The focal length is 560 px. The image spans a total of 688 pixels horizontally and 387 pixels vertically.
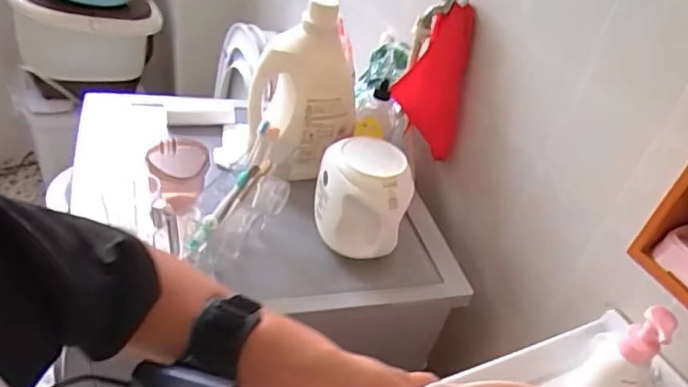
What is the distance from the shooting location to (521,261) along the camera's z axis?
1024mm

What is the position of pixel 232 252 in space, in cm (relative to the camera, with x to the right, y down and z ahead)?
(-16.5, 9.1, 84.0)

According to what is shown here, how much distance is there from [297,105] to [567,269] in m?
0.55

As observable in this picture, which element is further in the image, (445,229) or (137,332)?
(445,229)

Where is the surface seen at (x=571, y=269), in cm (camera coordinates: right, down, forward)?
(40.4, 13.5, 95.4)

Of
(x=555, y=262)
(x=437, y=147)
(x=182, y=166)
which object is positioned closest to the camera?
(x=182, y=166)

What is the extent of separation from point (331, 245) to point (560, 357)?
1.257 ft

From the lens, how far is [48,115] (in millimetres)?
1750

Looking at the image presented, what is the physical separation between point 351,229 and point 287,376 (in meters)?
0.50

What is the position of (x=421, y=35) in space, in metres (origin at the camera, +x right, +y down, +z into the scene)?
(0.137, -0.270, 0.994)

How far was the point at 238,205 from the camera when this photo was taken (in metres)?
0.81

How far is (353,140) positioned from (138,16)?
1.11m

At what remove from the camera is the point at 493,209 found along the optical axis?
1076 mm

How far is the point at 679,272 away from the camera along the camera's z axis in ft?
1.99

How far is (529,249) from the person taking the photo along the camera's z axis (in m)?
1.02

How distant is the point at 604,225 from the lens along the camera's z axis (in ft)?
3.01

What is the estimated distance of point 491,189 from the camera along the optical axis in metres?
1.08

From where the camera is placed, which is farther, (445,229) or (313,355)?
(445,229)

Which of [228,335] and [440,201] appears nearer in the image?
[228,335]

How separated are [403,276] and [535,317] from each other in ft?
0.88

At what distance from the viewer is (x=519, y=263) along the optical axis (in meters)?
1.03

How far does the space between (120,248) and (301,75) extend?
1.994 feet

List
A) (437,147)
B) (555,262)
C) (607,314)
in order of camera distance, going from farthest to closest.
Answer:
(437,147) > (555,262) > (607,314)
